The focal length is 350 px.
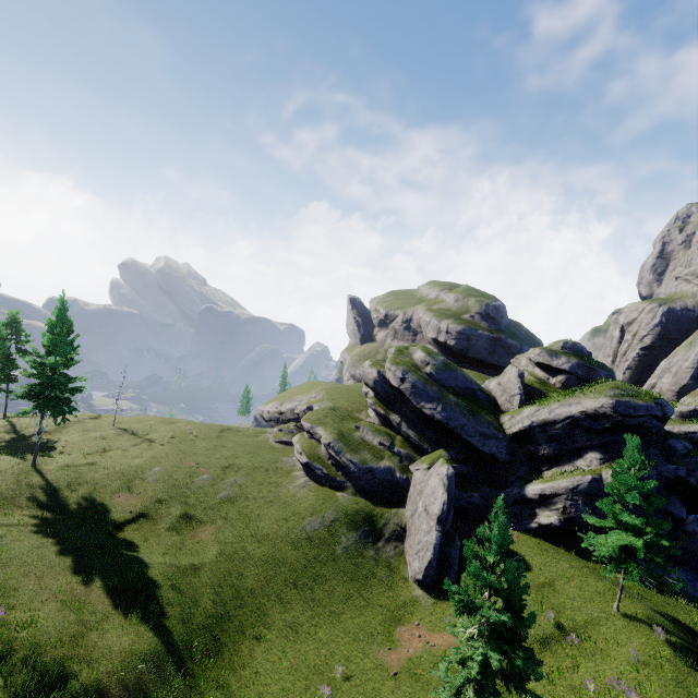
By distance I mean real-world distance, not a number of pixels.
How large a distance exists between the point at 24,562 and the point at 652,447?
139ft

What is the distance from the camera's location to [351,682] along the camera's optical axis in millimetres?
18875

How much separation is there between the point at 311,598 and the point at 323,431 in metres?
16.9

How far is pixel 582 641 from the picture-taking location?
19797 millimetres

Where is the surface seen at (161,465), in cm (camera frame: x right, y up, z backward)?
(-1944, -1207, -3628)

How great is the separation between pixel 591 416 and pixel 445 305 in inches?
1615

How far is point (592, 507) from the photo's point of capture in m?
26.4

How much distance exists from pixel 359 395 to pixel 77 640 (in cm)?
3757

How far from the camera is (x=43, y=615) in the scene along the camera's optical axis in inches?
688

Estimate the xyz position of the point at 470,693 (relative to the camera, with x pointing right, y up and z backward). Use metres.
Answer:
(4.70, -13.30, -13.49)

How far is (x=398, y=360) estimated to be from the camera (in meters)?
39.3

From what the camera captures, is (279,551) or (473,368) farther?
(473,368)

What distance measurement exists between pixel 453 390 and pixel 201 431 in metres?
34.0

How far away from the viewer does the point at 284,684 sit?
61.0ft

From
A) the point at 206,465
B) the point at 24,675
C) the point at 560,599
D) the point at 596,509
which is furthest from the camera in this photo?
the point at 206,465

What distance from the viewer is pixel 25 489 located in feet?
89.6

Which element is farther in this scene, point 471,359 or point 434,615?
point 471,359

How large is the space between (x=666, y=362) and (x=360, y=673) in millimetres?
59994

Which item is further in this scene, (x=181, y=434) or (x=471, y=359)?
(x=471, y=359)

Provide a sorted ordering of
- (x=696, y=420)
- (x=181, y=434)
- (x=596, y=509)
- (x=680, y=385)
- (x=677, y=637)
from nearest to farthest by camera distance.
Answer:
1. (x=677, y=637)
2. (x=596, y=509)
3. (x=696, y=420)
4. (x=181, y=434)
5. (x=680, y=385)

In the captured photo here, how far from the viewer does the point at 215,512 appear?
3095 cm

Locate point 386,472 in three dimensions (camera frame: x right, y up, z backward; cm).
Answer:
(378, -1244, -3506)

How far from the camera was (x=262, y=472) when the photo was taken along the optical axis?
37.8m
